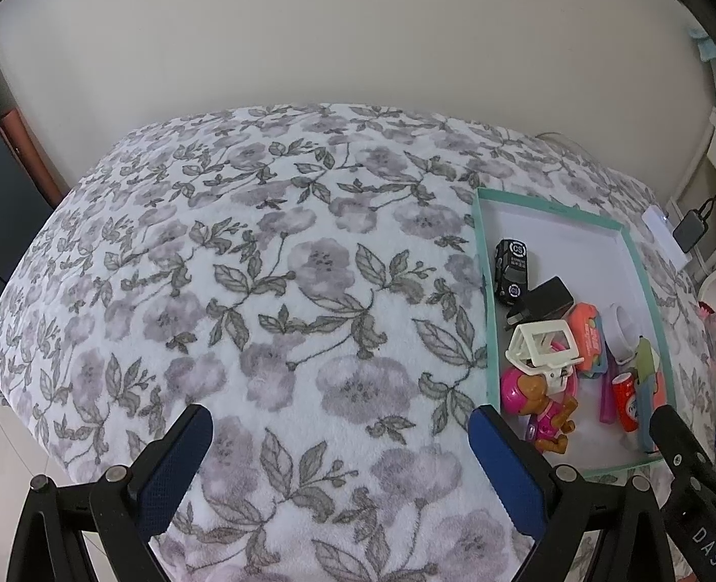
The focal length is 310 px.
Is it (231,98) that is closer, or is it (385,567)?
(385,567)

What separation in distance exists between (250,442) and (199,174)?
0.41 metres

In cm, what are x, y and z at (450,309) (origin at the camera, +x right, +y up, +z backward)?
(8.4, -1.6, -27.7)

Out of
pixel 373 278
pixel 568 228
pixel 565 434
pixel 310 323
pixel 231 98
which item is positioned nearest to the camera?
pixel 565 434

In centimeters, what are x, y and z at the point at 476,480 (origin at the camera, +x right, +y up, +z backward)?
(9.4, -14.2, -19.5)

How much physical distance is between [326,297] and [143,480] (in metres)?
0.24

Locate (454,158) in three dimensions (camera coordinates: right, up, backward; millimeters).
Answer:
(139, 191, -407)

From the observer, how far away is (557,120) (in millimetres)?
436

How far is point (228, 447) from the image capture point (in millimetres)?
212

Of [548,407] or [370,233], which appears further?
[370,233]

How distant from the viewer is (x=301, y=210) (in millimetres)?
355

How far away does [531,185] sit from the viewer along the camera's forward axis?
379mm

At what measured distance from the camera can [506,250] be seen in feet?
0.92

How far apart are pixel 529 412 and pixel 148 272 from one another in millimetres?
416

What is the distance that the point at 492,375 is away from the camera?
226 mm

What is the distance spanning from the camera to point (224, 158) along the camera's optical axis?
0.44 m

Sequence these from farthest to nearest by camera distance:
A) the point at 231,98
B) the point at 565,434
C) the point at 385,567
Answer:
1. the point at 231,98
2. the point at 565,434
3. the point at 385,567

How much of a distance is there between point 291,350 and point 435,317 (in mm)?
130

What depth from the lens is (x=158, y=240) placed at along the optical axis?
0.34 meters

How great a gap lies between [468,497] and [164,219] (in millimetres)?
476

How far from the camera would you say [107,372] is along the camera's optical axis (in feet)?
0.81

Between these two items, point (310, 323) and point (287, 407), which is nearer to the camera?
point (287, 407)

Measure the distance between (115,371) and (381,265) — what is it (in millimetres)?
303
